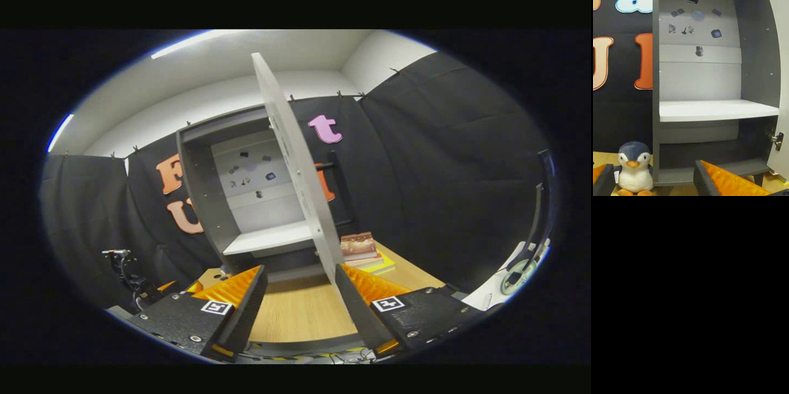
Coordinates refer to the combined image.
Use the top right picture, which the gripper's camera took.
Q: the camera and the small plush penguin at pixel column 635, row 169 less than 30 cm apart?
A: No
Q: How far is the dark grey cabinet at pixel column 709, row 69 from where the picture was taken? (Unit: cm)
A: 68.2
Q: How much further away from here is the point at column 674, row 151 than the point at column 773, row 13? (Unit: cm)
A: 16.5
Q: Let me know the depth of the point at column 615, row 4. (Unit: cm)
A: 75.0
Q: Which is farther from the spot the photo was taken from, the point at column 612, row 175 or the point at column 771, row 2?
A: point at column 771, row 2
